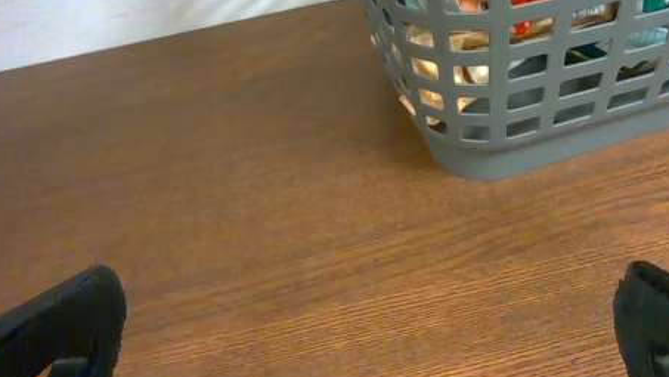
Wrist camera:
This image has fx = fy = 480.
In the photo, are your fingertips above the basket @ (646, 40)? No.
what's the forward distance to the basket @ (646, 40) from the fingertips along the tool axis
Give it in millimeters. Around 197 mm forward.
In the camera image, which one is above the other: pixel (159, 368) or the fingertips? The fingertips appear above pixel (159, 368) in the camera image.
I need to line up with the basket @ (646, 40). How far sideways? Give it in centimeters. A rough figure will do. Looks like 15 cm to the right.
